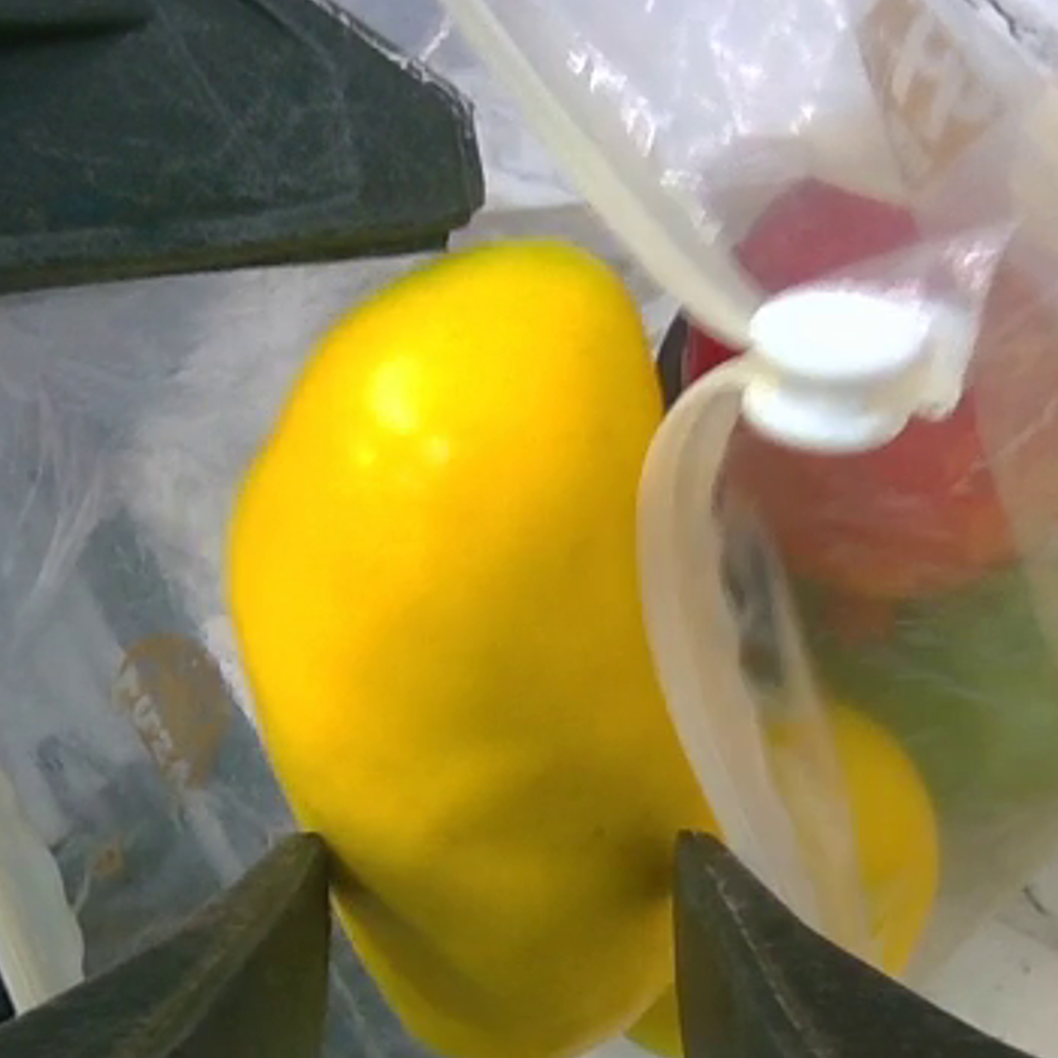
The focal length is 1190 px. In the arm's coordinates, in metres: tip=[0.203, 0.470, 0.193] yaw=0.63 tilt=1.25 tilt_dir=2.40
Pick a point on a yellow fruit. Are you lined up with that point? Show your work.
Yellow fruit: at (435, 550)
Where the gripper would land if lowered vertically: (505, 862)
Gap right in the image: about 0.015 m (as if seen from straight overhead; perspective puts the point's pixel left of the landing spot)
Gap up in the image: about 0.024 m
Image right, in the arm's axes = (cos(yaw), sin(yaw)) = (cos(0.63), sin(0.63)) = (0.808, 0.589)
Image up, in the arm's axes = (-sin(yaw), cos(yaw)) = (-0.589, 0.808)
Move = gap right * image right + gap up * image up = 0.015 * (0.808, 0.589) + 0.024 * (-0.589, 0.808) = (-0.002, 0.028) m
Goal = tip + move = (0.203, 0.470) + (-0.002, 0.028) = (0.201, 0.498) m
Distance to move = sqrt((-0.002)^2 + 0.028^2) = 0.028 m
Lined up (within 0.02 m)? 0.028 >= 0.02, so no
